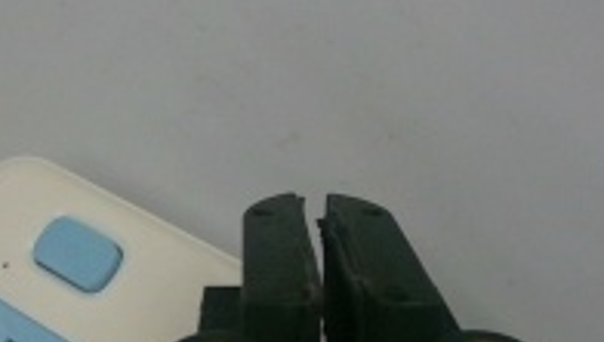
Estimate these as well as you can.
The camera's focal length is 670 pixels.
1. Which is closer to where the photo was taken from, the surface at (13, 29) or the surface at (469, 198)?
the surface at (469, 198)
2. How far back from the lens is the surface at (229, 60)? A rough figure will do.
about 0.20 m
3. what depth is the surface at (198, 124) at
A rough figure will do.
about 0.18 m
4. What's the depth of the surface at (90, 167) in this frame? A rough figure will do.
about 0.18 m
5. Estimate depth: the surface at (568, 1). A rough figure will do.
about 0.20 m
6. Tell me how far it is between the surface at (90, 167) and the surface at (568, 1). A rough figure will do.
about 0.14 m
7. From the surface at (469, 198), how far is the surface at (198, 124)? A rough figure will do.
about 0.07 m
